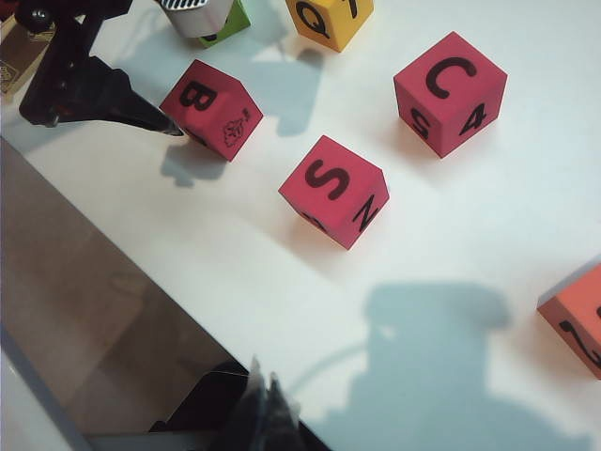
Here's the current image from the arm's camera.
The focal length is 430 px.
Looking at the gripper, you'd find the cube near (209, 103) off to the left in this shot.
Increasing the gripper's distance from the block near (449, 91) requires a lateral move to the left.
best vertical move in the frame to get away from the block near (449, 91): down
